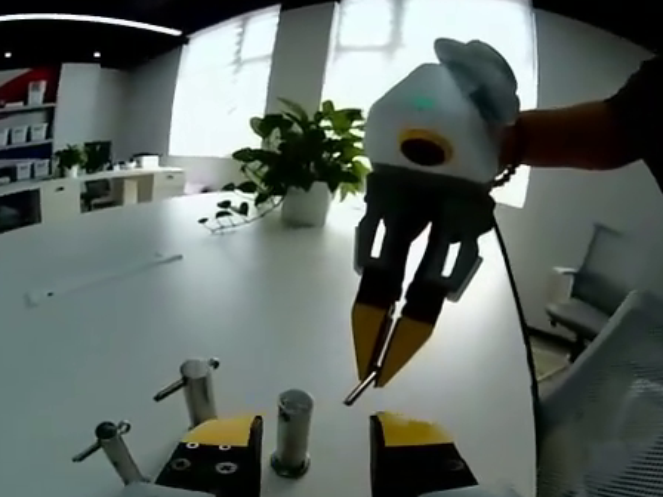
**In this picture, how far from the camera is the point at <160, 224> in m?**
Approximately 0.720 m.

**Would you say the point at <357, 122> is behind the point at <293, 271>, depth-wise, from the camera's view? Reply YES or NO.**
YES.

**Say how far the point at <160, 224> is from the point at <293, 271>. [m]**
Approximately 0.436 m.

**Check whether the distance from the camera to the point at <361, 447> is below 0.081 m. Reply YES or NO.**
NO.

